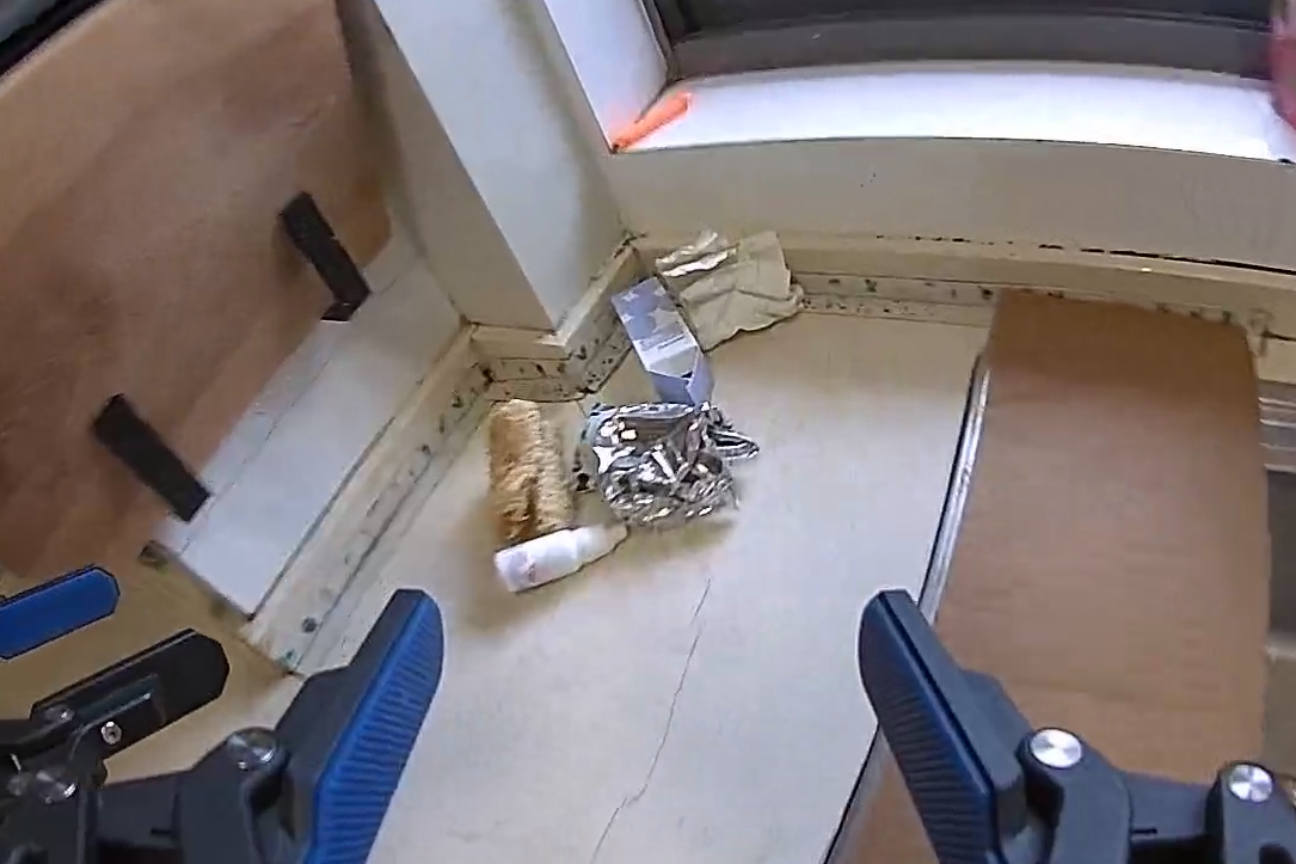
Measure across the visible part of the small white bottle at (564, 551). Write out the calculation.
Real span ≈ 7.4 cm
Endpoints: (498, 575), (626, 529)
Apparent span = √((626 - 498)² + (575 - 529)²) = 136 px
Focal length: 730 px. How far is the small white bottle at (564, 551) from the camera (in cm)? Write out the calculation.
Depth = focal length · real span / apparent span = 730 · 7.4 / 136 = 39.7 cm
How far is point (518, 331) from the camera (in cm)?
50.3
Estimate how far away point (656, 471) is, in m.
0.380
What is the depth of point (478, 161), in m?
0.407
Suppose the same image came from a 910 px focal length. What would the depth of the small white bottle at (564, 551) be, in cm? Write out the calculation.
Depth = focal length · real span / apparent span = 910 · 7.4 / 136 = 49.5 cm
